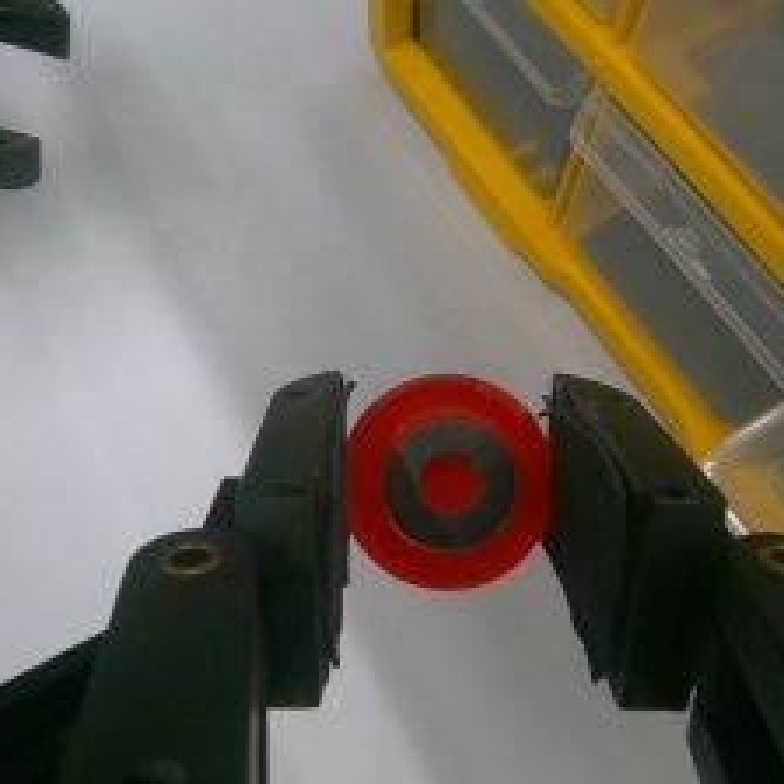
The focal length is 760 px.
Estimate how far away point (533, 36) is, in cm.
26.1
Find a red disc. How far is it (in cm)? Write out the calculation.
Location: (435, 397)
Opposite edges: (448, 376), (448, 589)
Span in pixels = 589 - 376 = 213 px
Actual span ≈ 2.9 cm
Distance from the camera = focal length × actual span / span in pixels = 760 × 2.9 / 213 = 10.3 cm
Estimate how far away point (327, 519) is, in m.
0.084
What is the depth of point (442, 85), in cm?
35.0
